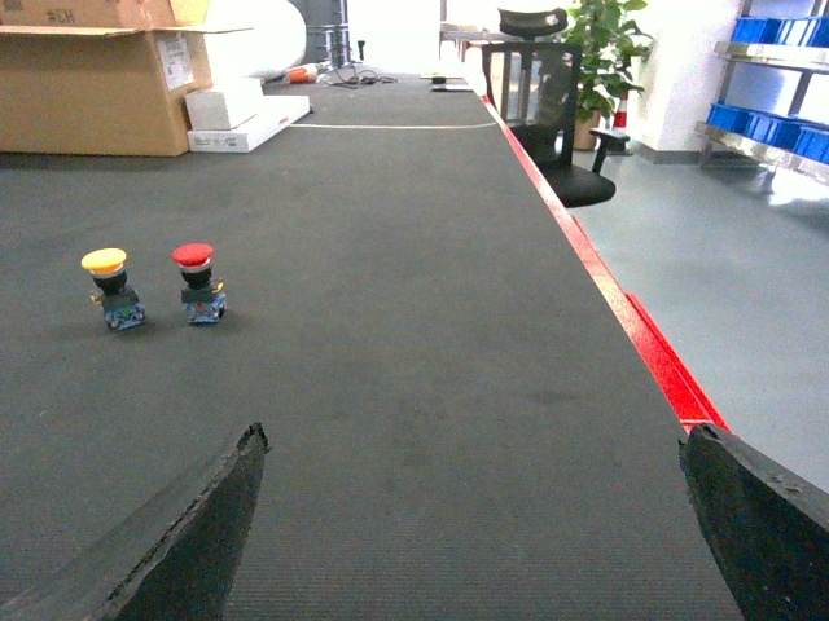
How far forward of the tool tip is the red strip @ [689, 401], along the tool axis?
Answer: Roughly 28 cm
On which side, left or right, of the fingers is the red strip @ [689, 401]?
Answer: Right
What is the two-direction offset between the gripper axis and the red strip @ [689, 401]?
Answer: 21 cm right, then 21 cm down
